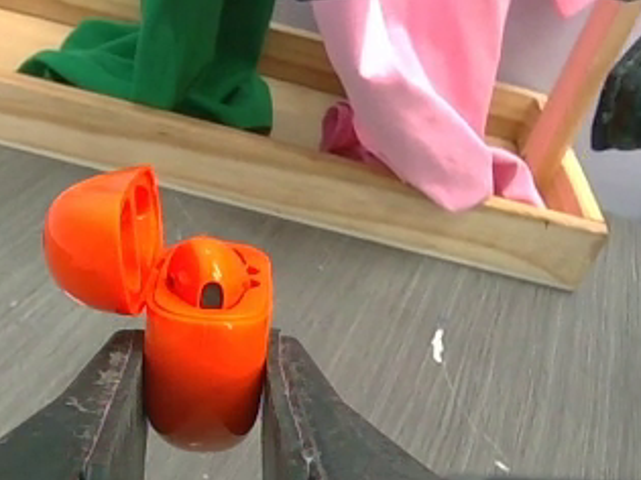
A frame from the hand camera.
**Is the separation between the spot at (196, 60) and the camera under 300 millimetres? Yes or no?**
No.

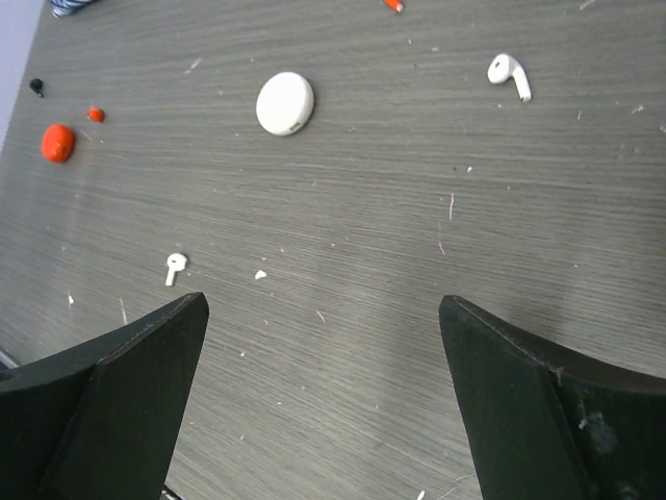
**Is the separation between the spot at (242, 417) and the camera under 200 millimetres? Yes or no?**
No.

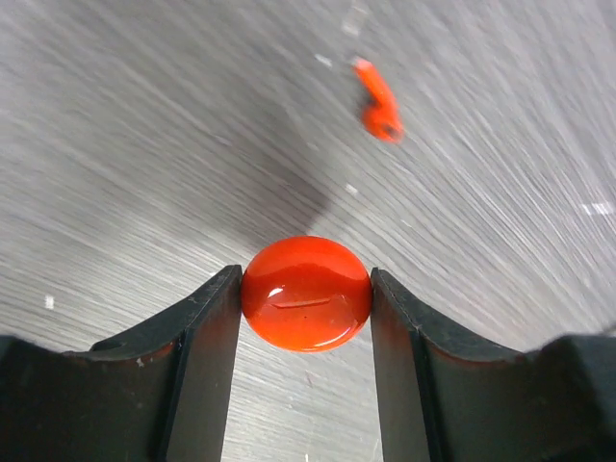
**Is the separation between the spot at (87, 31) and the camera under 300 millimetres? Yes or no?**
Yes.

